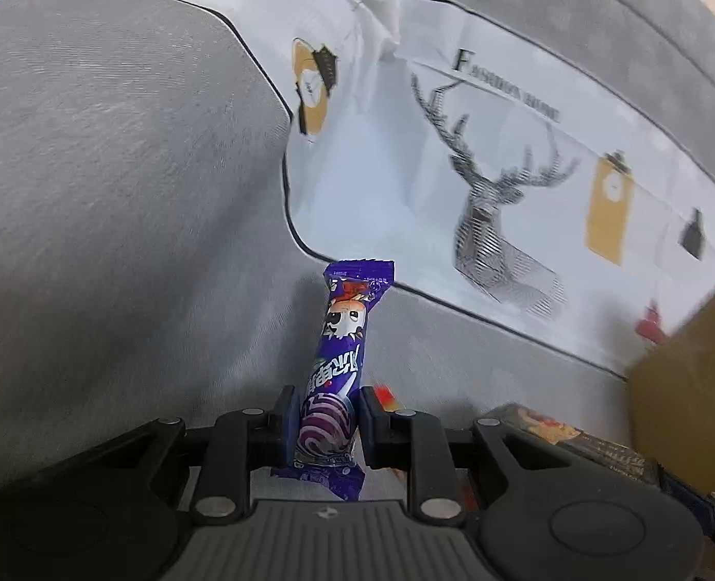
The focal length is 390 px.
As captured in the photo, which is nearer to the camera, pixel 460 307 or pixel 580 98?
pixel 460 307

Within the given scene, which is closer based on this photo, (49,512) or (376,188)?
(49,512)

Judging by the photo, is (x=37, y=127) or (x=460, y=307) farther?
(x=460, y=307)

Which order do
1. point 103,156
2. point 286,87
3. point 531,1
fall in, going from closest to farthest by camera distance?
point 103,156, point 286,87, point 531,1

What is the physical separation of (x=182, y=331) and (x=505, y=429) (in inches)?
4.42

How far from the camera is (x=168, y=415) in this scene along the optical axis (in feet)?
0.438

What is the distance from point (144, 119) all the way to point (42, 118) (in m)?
0.032

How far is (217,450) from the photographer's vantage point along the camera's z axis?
76 mm

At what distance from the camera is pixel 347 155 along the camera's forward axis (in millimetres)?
309

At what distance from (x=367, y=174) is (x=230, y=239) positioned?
189mm

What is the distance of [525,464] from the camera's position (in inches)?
3.09

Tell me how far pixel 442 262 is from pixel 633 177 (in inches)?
11.41

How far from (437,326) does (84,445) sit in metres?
0.223

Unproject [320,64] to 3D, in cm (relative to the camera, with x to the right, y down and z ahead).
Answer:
(-2.1, -14.3, 21.2)

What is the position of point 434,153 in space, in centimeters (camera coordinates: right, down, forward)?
(7.1, -12.4, 33.0)

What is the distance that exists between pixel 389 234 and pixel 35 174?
255mm

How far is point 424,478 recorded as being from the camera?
69 mm

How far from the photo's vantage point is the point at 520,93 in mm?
335

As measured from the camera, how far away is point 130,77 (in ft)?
0.284

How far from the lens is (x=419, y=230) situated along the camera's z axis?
1.014ft

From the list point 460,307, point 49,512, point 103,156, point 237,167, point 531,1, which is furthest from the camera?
point 531,1

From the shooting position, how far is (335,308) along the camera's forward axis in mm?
164

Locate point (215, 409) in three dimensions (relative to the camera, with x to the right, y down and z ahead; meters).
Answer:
(-0.071, 0.059, 0.177)
